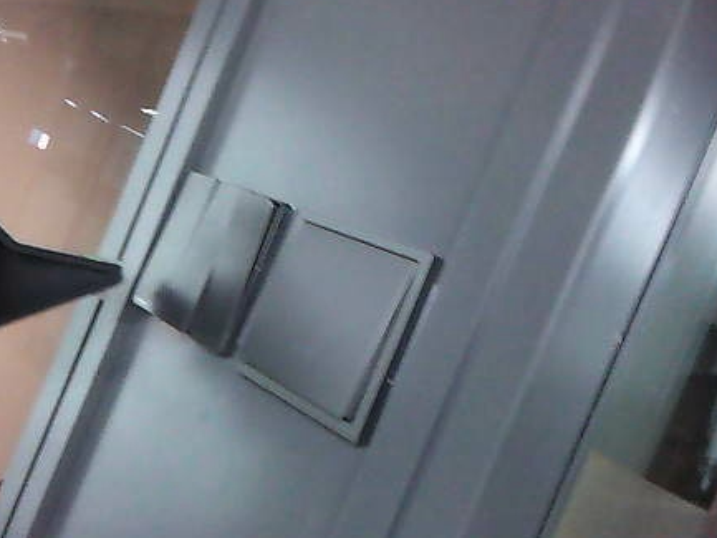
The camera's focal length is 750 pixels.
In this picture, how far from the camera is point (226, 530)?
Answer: 0.374 meters
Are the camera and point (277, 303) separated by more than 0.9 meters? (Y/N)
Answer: N
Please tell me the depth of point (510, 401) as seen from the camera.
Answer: 0.296 meters
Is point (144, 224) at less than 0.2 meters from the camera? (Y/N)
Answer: N
